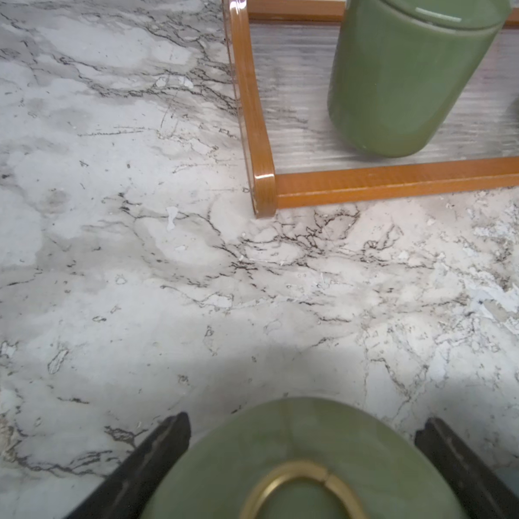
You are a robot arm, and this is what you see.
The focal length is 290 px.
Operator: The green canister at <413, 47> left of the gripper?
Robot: no
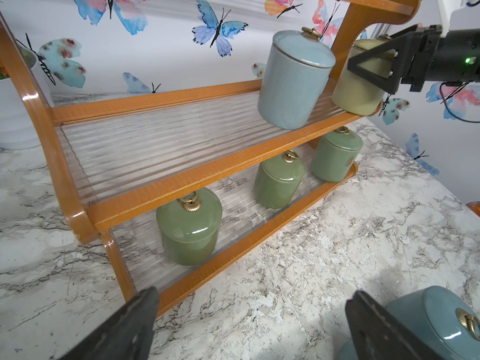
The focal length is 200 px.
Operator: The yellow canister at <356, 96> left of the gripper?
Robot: no
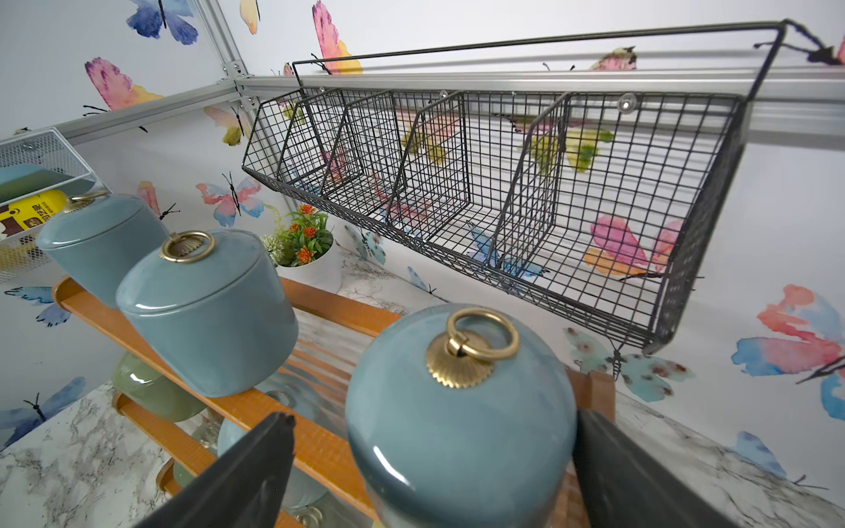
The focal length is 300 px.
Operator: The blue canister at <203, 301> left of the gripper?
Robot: yes
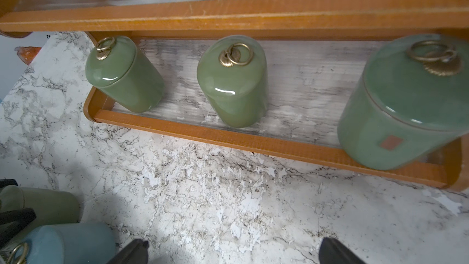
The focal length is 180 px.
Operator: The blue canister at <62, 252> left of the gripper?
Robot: yes
